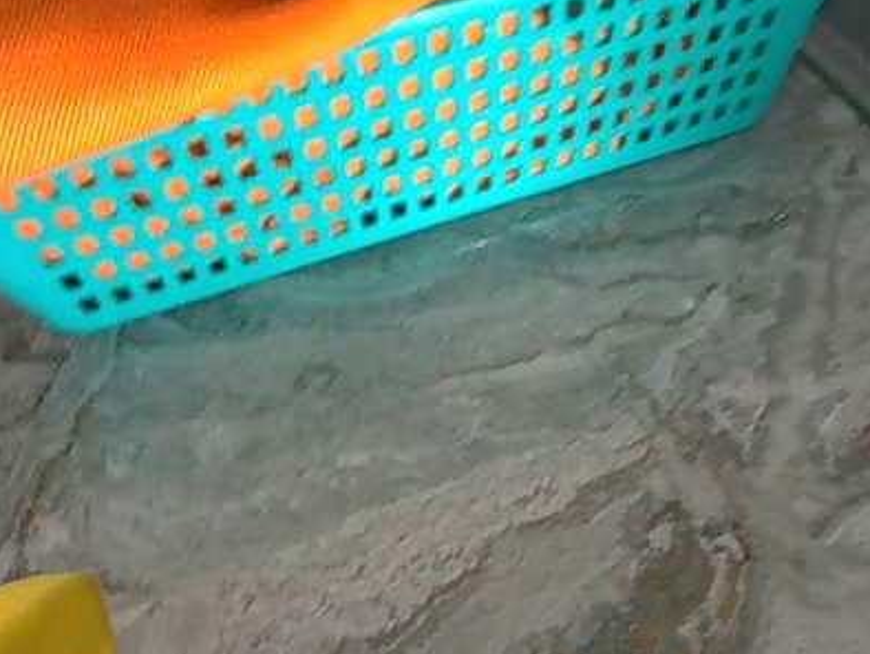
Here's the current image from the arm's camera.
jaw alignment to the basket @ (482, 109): 0.014 m to the left; 0.004 m up.
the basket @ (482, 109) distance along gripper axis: 0.206 m.
